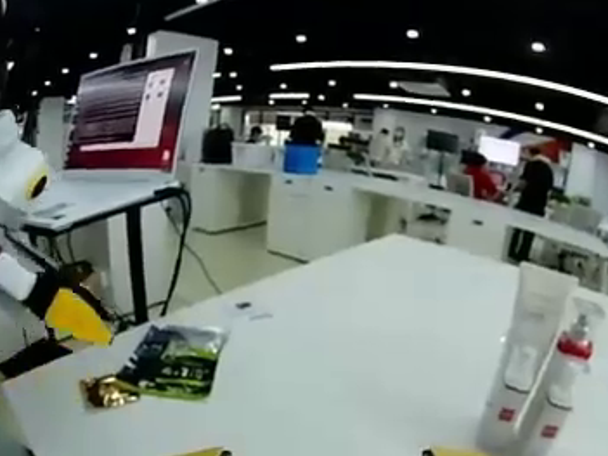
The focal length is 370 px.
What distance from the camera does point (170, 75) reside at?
57.5 centimetres

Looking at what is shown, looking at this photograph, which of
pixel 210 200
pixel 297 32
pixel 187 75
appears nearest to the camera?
pixel 187 75

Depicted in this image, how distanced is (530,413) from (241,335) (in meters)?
0.375

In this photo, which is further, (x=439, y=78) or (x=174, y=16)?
(x=439, y=78)

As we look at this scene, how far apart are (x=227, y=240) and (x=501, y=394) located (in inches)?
137.75

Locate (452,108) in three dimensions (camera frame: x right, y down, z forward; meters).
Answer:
(2.177, -1.879, 5.013)

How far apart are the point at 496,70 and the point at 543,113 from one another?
1.216 m

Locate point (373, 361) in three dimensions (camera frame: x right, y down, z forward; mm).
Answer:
(90, 172, 448)

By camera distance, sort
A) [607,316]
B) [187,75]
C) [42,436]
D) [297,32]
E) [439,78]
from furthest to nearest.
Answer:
[439,78], [297,32], [607,316], [187,75], [42,436]

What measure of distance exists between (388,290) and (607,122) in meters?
6.015

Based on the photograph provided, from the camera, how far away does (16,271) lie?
0.173m

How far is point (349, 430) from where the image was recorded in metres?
0.317

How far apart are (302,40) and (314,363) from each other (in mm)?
5237

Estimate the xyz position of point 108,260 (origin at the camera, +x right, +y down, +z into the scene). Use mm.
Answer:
(-1067, 139, 1794)

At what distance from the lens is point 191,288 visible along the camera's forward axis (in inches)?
94.90

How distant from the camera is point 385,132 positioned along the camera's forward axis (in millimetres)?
4965

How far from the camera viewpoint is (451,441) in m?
0.301

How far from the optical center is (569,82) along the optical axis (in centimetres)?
364.4

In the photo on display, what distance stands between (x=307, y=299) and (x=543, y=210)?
4.085 metres

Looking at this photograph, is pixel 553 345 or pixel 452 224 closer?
pixel 553 345

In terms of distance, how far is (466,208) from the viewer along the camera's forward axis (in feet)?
7.702

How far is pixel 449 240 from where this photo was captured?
7.620 feet

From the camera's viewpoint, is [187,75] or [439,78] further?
[439,78]
